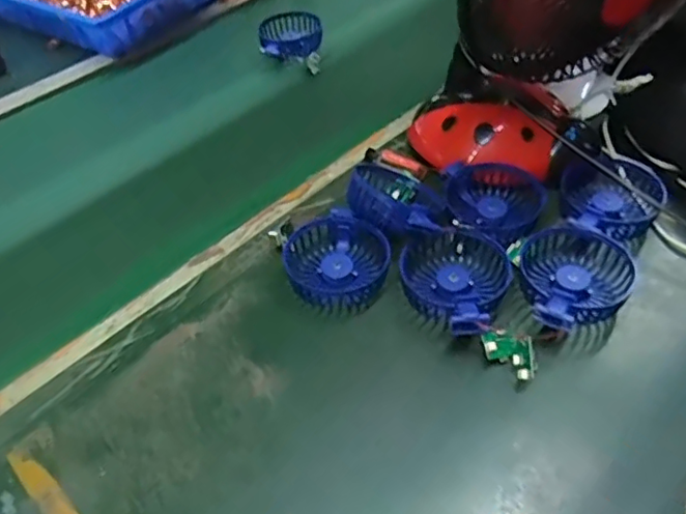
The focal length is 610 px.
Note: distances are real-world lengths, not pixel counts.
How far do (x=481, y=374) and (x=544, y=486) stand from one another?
94 millimetres

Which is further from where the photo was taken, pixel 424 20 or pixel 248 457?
pixel 424 20

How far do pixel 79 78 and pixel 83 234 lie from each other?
1.000 ft

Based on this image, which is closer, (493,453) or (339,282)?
(493,453)

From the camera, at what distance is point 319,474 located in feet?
1.374

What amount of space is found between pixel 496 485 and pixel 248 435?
0.576ft

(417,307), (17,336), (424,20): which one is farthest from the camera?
(424,20)

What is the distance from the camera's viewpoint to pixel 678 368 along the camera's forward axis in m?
0.475

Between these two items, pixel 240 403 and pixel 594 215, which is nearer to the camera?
pixel 240 403

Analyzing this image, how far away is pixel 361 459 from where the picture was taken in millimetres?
426

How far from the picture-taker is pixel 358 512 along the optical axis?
40.1 cm

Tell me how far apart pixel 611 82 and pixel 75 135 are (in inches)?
27.13

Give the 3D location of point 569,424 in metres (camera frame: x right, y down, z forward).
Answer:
(0.162, 0.120, 0.441)

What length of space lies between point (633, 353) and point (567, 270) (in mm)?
84

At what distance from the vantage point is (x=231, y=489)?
1.364 feet

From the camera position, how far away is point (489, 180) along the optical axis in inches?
23.60

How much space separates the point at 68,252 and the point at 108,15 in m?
0.375

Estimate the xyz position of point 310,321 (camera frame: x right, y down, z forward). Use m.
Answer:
(-0.027, 0.054, 0.512)

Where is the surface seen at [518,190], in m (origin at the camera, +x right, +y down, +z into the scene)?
(0.167, -0.064, 0.587)

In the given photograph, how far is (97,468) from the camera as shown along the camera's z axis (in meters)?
0.428

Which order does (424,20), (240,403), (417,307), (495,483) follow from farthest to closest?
(424,20) > (417,307) > (240,403) > (495,483)

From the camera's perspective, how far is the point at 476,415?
448 millimetres

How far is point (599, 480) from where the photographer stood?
41.6cm
